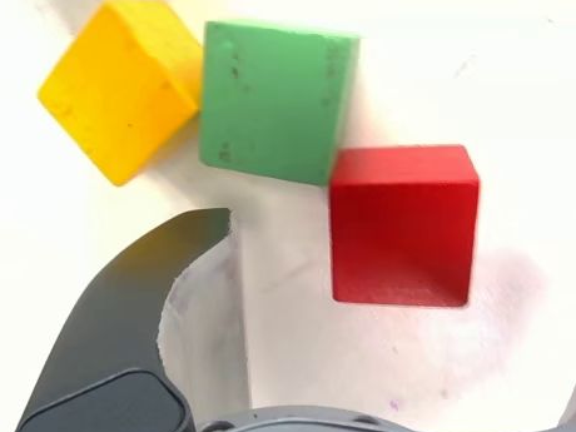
- width of the red cube at column 403, row 202: 1.5 inches
- 3D dist the red cube at column 403, row 202 to the matte green cube at column 278, row 80: 1.9 inches
- the small matte yellow cube at column 122, row 90 width: 2.1 inches
- camera range to the matte green cube at column 278, row 80: 5.2 inches
